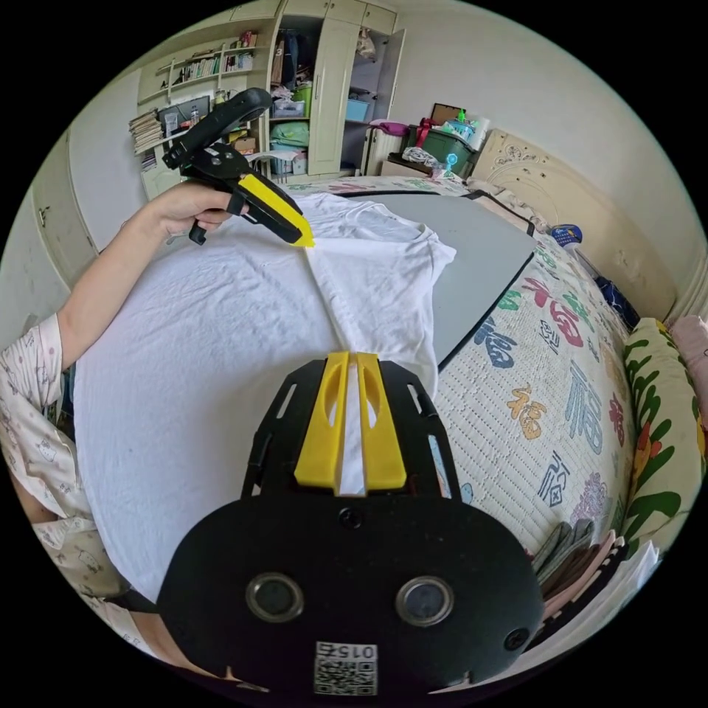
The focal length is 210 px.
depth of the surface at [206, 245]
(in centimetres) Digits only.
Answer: 40.9
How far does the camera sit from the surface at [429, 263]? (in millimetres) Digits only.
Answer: 409
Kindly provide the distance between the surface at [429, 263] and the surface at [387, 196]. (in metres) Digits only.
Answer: 0.585
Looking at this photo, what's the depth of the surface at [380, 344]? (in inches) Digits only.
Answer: 11.5
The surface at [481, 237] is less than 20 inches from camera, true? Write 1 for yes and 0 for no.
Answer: 0
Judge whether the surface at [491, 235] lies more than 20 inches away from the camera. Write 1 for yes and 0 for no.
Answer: 1
